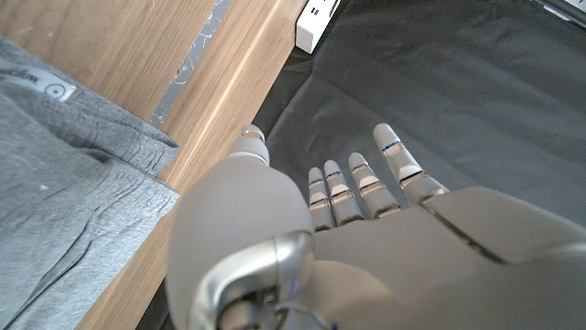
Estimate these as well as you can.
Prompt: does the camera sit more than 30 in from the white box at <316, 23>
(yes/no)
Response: No

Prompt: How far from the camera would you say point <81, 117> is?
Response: ~0.137 m

